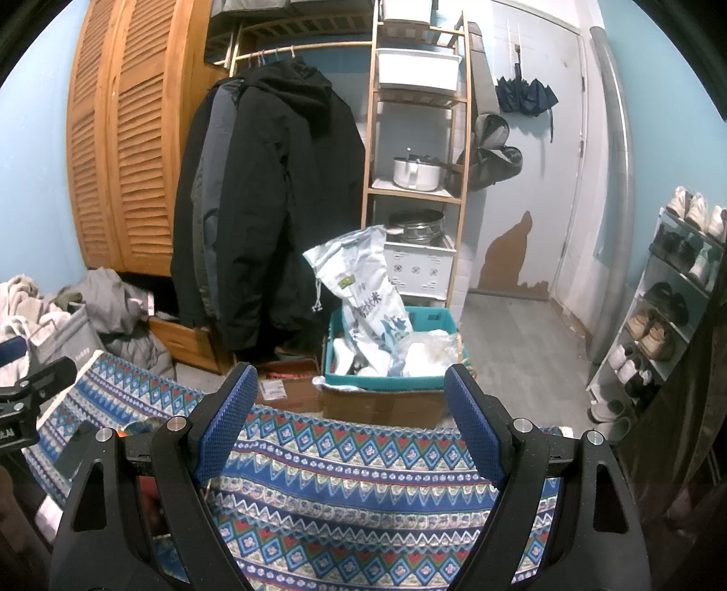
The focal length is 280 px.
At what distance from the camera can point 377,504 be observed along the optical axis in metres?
0.341

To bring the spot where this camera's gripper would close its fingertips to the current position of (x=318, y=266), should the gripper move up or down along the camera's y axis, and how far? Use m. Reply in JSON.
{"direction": "up", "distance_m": 0.095}

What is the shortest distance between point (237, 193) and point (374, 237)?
0.346 m

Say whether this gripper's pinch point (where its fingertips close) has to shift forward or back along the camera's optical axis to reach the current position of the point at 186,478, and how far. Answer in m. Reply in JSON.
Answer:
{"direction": "back", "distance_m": 0.079}

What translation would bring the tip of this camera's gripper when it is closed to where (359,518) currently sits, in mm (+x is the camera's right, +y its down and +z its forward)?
(11, 296, 190)

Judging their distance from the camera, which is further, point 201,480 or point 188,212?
point 188,212

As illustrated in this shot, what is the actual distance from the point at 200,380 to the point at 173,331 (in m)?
0.222

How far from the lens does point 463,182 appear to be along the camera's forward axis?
2.346 ft

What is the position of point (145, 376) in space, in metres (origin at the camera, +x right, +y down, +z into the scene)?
(-0.469, 0.188, 0.493)

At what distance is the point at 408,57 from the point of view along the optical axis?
53.0 cm

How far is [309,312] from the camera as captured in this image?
0.723 metres

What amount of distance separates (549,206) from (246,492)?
1907mm

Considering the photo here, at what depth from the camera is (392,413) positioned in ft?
2.171

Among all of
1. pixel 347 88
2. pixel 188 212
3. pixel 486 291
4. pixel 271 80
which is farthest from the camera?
pixel 486 291

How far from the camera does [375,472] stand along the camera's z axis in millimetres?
389

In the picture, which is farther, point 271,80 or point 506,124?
point 506,124

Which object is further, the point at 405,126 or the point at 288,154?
the point at 405,126

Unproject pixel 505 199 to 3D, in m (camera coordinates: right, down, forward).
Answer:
(0.900, -0.549, 1.393)

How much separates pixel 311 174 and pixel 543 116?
148.7 cm

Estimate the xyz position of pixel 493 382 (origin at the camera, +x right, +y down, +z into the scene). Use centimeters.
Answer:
(60.1, 37.4, 103.8)

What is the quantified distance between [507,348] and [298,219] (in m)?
1.169

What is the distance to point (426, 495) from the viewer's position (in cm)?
35.0

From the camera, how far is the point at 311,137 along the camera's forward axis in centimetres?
68.4

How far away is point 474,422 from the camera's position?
80mm

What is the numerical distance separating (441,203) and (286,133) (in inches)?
25.97

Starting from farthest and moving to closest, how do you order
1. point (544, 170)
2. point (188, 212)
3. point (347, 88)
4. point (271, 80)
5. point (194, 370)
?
point (544, 170) > point (194, 370) > point (347, 88) > point (188, 212) > point (271, 80)

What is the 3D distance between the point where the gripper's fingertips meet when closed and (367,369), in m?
0.555
